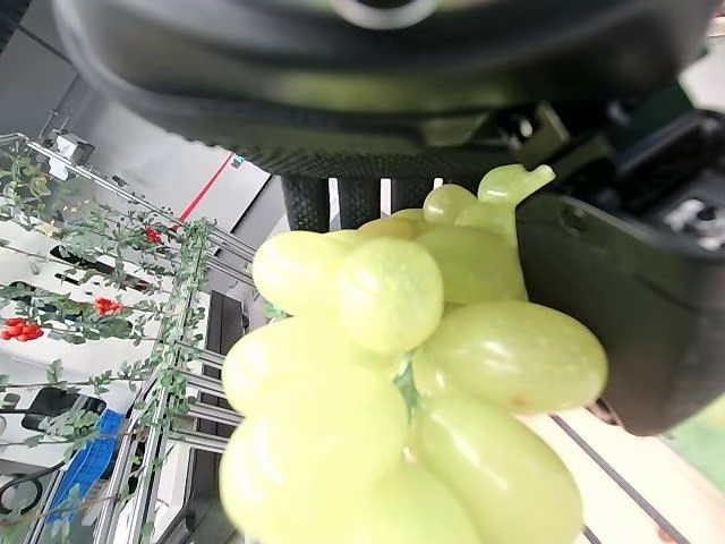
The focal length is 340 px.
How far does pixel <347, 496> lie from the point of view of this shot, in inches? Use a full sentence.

Pixel <347, 496> has a depth from the camera of 2.1 in.

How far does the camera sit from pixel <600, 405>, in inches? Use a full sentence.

From the lens, pixel <600, 405> is about 3.1 in away.

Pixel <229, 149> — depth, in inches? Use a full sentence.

Seen from the camera, pixel <229, 149> lies at a depth of 2.4 in.

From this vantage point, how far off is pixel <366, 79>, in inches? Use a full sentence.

Pixel <366, 79> is at a depth of 1.9 in.

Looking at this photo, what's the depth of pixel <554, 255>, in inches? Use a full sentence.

Pixel <554, 255> is at a depth of 2.7 in.

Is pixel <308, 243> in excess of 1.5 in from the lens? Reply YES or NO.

YES

